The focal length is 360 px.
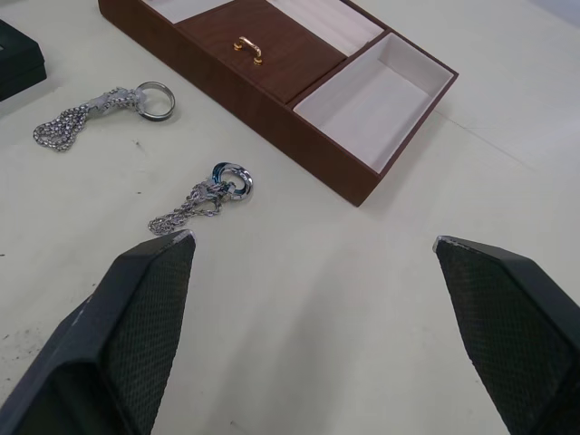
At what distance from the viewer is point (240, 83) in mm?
199

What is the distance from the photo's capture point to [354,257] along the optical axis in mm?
187

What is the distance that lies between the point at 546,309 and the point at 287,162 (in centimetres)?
16.1

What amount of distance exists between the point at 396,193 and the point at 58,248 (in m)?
0.182

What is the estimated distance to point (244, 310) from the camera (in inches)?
6.07

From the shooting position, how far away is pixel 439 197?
9.16 inches

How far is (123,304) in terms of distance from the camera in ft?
0.202

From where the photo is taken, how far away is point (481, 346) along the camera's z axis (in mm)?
81

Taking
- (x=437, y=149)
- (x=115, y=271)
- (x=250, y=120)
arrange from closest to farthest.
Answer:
(x=115, y=271) → (x=250, y=120) → (x=437, y=149)

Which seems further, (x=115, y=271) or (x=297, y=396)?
(x=297, y=396)

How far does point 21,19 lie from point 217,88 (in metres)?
0.120

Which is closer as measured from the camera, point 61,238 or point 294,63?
point 61,238

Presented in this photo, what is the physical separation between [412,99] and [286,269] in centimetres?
19.2

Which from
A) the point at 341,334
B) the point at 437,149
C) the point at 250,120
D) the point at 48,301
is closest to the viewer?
the point at 48,301

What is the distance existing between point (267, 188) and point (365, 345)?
9.4 cm

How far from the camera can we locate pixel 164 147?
187 millimetres

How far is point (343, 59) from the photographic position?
23.6 centimetres

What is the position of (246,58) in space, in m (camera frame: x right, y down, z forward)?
(-0.024, -0.091, 0.204)

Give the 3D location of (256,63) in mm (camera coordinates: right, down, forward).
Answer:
(-18, -88, 204)

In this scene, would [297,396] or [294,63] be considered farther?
[294,63]

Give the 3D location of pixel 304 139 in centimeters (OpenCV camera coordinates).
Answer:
(0.8, -4.3, 19.9)

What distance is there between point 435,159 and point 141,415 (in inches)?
9.57

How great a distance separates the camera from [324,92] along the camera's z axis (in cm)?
22.6
